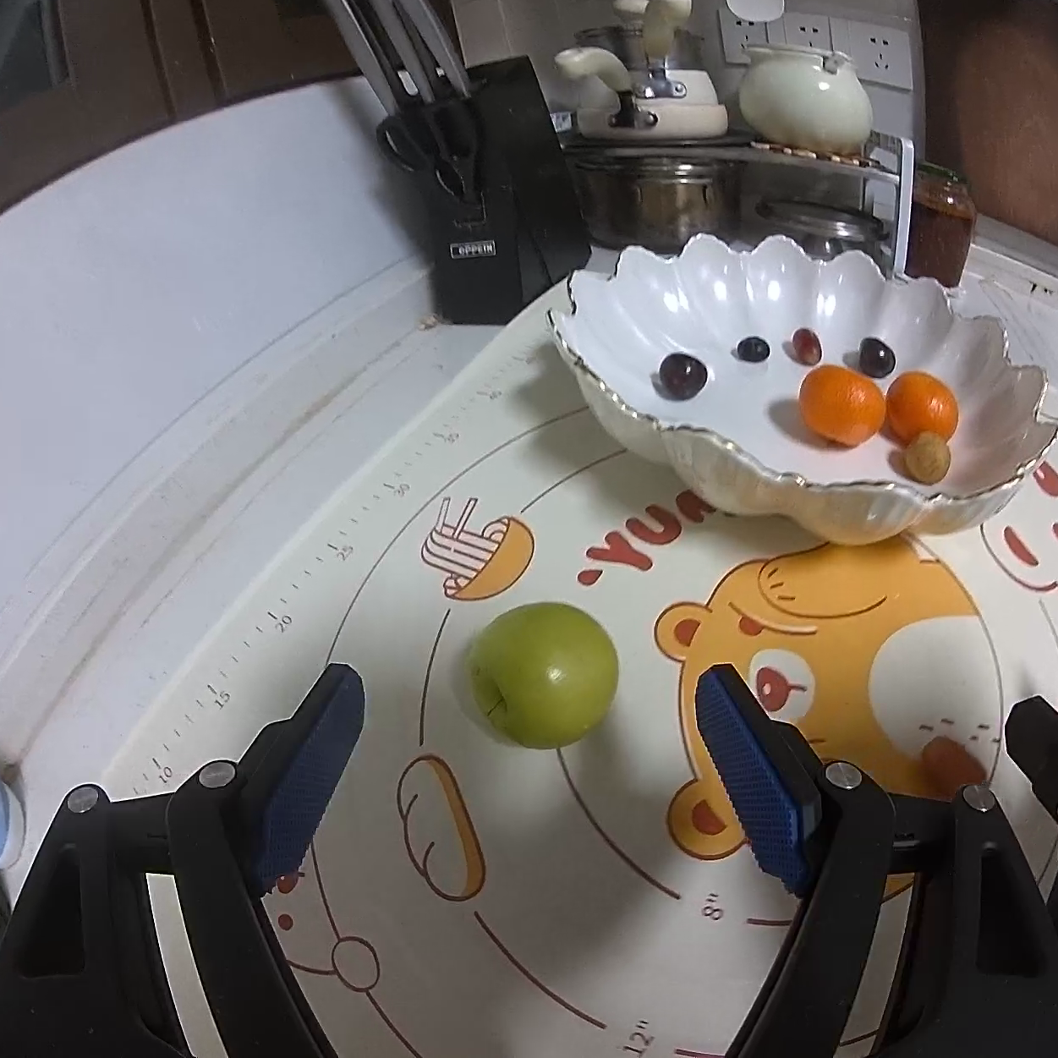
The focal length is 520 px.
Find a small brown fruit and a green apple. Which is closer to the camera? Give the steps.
Small brown fruit: at (928, 459), depth ≈ 20.2 cm
Green apple: at (543, 673), depth ≈ 14.9 cm
Comparison: 14.9 < 20.2
Closer to the camera: green apple
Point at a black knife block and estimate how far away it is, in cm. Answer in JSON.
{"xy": [507, 220], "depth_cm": 35.4}
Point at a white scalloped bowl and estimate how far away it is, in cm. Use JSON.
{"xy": [712, 466], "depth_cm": 17.3}
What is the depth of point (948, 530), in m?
0.166
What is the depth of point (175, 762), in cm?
18.2
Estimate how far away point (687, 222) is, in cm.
47.4
